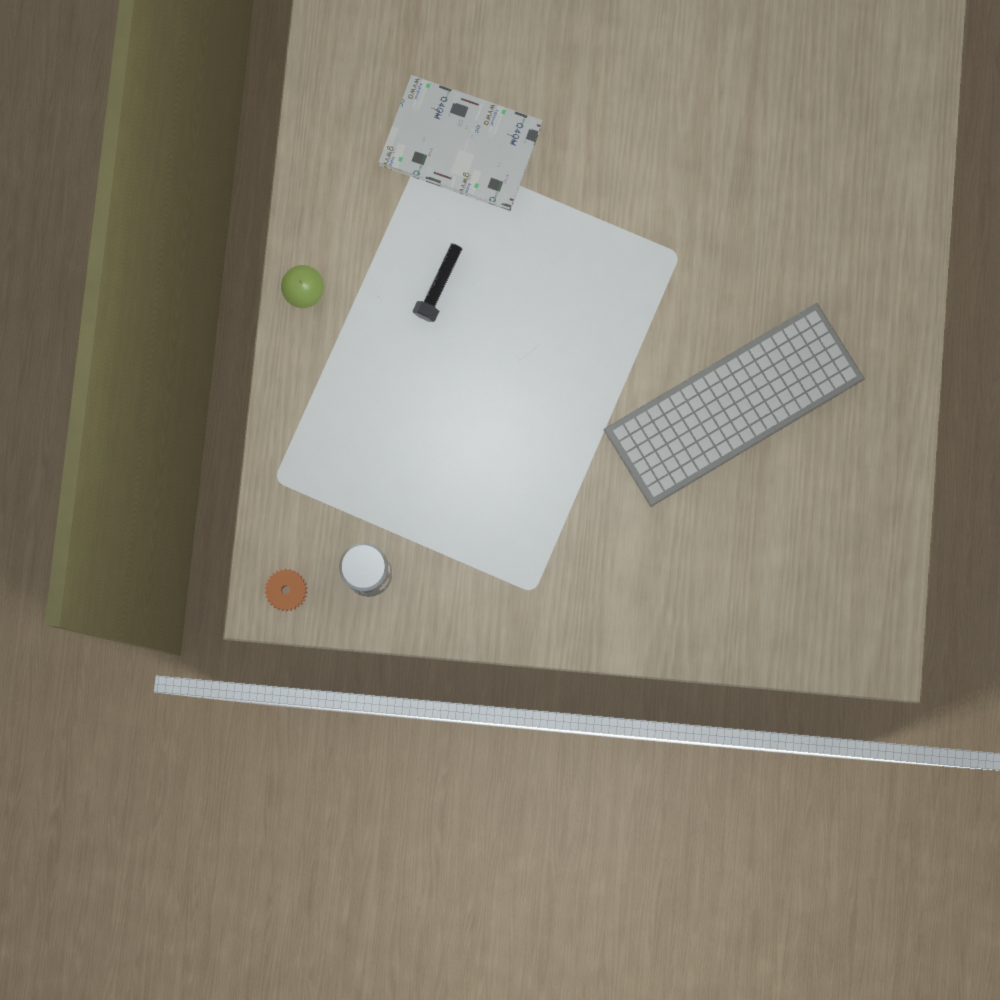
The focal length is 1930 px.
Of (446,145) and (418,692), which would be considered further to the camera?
(418,692)

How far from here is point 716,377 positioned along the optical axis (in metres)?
2.75

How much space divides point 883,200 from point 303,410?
2.931 ft

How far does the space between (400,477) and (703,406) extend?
0.44 meters

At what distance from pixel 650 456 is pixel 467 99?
23.01 inches

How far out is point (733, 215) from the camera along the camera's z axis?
9.178 ft

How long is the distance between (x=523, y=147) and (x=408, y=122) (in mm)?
171

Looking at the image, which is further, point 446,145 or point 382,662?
point 382,662

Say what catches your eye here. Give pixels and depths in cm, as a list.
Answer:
- bolt [437, 286]: 276.0 cm
- gear [279, 584]: 272.0 cm

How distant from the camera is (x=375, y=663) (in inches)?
137.22

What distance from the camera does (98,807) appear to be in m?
3.46

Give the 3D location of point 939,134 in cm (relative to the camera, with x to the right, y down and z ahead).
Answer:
(64.1, -53.3, 281.1)

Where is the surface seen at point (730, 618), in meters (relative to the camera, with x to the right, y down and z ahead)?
(0.326, 0.168, 2.728)

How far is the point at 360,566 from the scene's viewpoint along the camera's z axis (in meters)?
2.62

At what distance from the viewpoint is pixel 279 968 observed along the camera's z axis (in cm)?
342.1

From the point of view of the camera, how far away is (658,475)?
2.73 m

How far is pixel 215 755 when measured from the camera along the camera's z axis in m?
3.47
